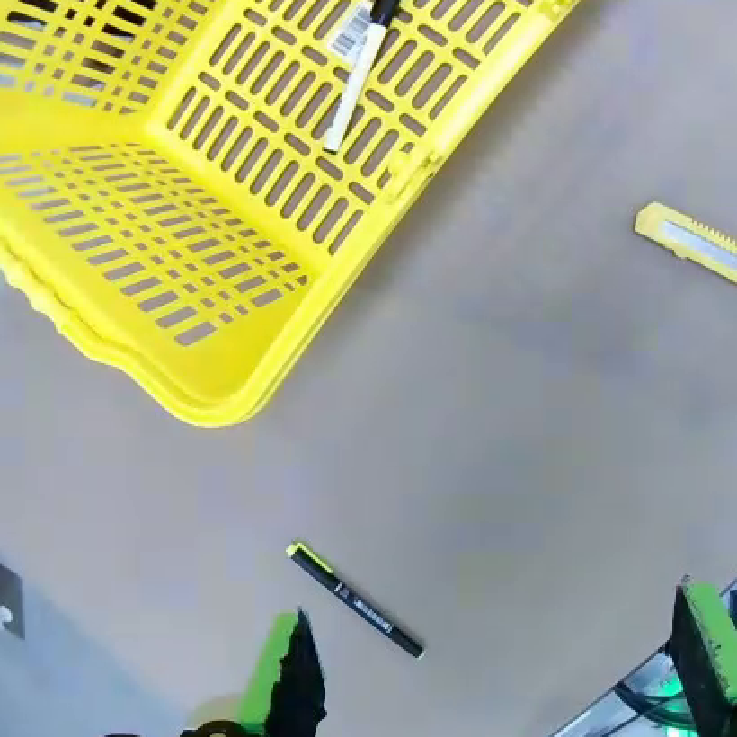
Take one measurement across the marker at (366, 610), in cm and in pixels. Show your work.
Actual size ≈ 13.3 cm
Opposite edges: (290, 544), (420, 656)
Apparent size = sqrt((420 - 290)^2 + (656 - 544)^2) = 172 px
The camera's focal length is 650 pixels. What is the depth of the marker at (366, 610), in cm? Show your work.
Depth = focal length * actual size / apparent size = 650 * 13.3 / 172 = 50.3 cm
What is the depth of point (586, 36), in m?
0.352
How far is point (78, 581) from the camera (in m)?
0.524
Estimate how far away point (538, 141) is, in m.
0.375
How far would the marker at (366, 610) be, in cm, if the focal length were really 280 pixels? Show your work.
Depth = focal length * actual size / apparent size = 280 * 13.3 / 172 = 21.7 cm
